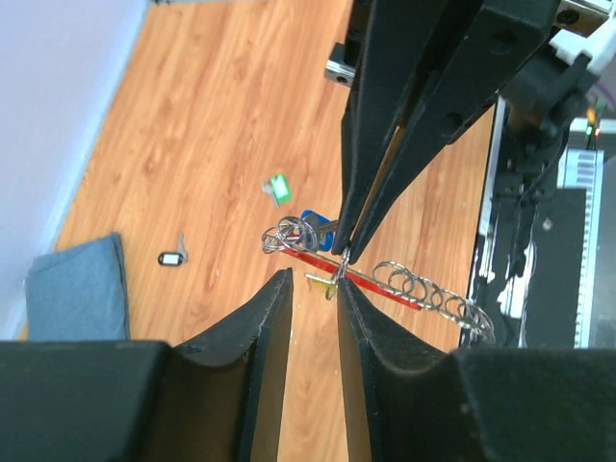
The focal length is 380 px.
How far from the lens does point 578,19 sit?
0.119 meters

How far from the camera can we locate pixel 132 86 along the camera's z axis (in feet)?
2.456

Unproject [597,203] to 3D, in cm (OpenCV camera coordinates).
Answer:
(34.4, -3.7, 45.1)

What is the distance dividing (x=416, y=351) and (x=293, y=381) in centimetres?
45.9

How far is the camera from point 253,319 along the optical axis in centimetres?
9.4

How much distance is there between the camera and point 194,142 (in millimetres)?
660

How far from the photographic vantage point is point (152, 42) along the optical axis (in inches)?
30.22

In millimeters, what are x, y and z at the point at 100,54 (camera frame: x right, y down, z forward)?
(-425, -358, 739)

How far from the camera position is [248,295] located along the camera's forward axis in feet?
1.806

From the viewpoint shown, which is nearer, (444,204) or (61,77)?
(444,204)

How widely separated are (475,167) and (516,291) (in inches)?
6.69

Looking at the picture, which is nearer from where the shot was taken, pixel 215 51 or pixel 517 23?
pixel 517 23

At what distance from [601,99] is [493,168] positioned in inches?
6.09

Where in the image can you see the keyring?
[341,270]

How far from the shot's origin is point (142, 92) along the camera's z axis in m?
0.735

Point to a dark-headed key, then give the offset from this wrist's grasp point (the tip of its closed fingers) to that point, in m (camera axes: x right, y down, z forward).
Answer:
(174, 256), offset (-0.222, 0.017, 0.451)

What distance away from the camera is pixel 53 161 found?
27.00 inches

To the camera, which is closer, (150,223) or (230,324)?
(230,324)

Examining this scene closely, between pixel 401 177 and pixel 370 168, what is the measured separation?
0.53 inches
